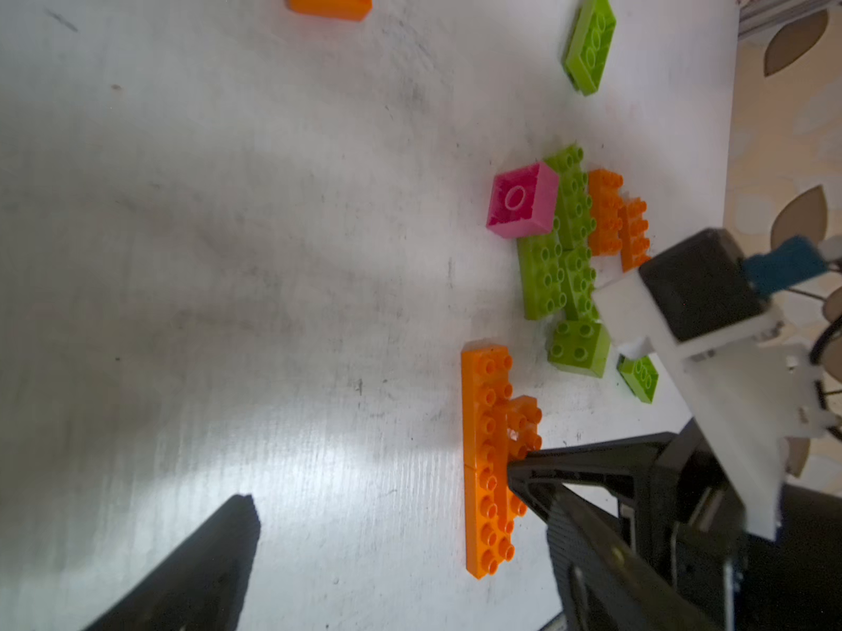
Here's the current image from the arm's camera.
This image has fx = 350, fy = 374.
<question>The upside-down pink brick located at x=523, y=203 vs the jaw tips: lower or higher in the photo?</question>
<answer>Higher</answer>
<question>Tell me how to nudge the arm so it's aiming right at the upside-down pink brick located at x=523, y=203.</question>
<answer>Right: 6.6 centimetres, up: 5.2 centimetres</answer>
